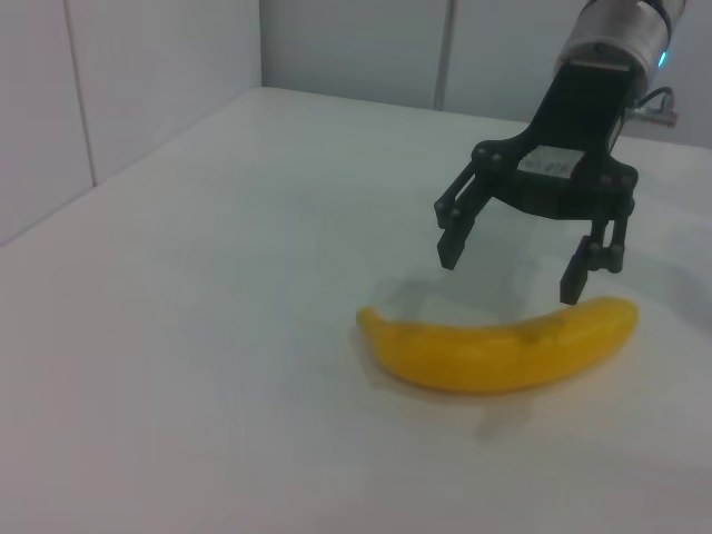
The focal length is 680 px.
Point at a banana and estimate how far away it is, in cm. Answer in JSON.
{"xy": [501, 354], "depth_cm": 39.5}
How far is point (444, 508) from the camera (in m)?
0.33
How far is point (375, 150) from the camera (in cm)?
70.6
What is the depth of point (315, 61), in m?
0.87
